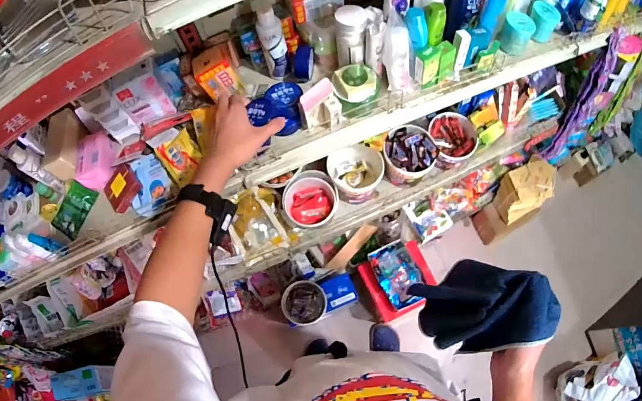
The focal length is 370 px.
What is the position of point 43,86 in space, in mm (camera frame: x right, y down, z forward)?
(-276, -109, 271)

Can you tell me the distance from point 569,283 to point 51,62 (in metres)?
2.07

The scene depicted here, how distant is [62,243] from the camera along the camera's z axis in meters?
0.60

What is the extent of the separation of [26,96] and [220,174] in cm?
28.4

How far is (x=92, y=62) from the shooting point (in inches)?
11.03

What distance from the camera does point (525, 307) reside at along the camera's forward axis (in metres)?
0.37

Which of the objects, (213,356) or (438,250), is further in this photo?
(438,250)

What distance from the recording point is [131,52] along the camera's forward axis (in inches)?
11.68

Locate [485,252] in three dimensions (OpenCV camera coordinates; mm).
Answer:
(782, 257, 1607)

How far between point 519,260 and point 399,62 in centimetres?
143.4

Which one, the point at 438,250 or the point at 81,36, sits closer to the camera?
the point at 81,36

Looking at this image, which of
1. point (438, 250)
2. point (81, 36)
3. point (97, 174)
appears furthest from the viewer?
point (438, 250)

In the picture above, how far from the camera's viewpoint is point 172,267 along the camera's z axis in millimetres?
428

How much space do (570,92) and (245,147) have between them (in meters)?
1.25

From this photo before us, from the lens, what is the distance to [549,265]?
1566 mm

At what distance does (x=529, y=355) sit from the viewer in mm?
347

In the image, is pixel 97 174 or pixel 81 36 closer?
pixel 81 36

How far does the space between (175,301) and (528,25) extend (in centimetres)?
85.4

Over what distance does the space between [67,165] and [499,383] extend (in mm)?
808

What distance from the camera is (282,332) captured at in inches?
59.34

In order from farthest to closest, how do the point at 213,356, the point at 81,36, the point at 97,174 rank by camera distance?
the point at 213,356 → the point at 97,174 → the point at 81,36

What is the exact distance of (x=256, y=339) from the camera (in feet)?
4.50

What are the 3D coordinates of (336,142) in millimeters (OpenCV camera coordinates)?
(30, -111, 691)
